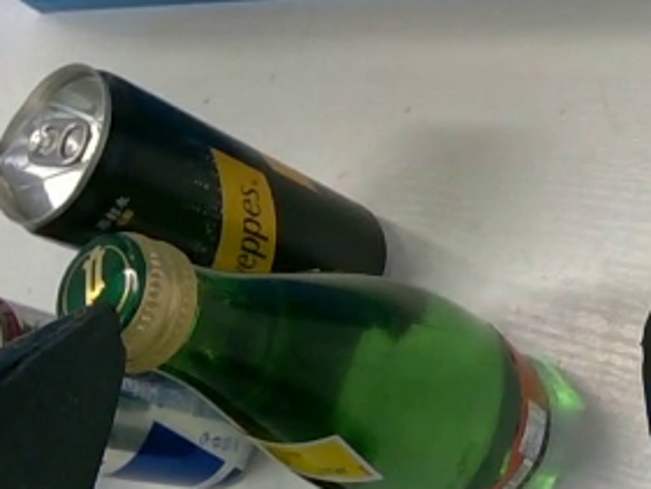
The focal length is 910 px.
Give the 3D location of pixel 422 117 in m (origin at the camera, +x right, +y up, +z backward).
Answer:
(0.043, 0.056, -0.393)

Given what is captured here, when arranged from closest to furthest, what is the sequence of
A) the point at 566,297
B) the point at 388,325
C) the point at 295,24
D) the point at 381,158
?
the point at 388,325 < the point at 566,297 < the point at 381,158 < the point at 295,24

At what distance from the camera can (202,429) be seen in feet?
1.184

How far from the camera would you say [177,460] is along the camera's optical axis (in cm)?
35.8

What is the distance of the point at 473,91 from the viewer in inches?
15.05

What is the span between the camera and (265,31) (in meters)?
0.466

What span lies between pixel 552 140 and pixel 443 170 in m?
0.048

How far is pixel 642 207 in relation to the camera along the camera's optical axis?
1.064 feet

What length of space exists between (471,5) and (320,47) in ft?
0.264

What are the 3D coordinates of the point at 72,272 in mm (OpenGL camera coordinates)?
(-53, -6, -198)

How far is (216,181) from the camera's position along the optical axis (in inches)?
11.77

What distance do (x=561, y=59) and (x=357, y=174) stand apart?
0.102 m

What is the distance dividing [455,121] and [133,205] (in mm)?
158

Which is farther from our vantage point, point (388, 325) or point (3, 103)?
point (3, 103)

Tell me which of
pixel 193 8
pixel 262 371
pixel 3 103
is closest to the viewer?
pixel 262 371

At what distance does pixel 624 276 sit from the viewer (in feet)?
1.051

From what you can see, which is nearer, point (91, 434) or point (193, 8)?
point (91, 434)

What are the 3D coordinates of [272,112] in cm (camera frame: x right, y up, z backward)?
(-2.5, 6.4, -44.6)

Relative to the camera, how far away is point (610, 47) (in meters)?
0.352

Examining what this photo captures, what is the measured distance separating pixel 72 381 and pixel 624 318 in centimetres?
23.1

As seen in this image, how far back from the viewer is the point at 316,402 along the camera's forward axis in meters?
0.225

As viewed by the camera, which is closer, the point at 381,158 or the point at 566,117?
the point at 566,117

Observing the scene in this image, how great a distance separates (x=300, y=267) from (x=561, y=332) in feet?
0.323
